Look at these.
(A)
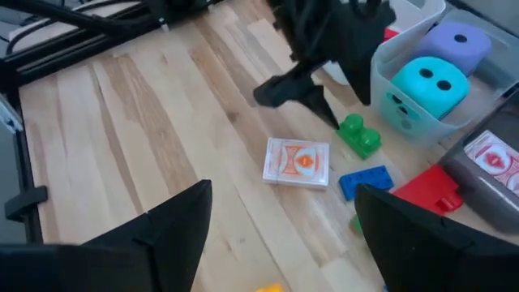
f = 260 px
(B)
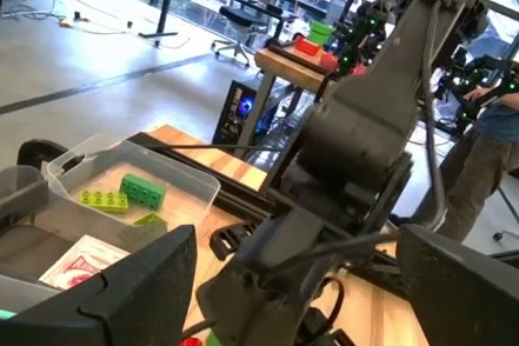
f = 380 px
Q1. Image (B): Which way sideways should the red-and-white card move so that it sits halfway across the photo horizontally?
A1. Right.

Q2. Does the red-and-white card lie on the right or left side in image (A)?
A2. Right.

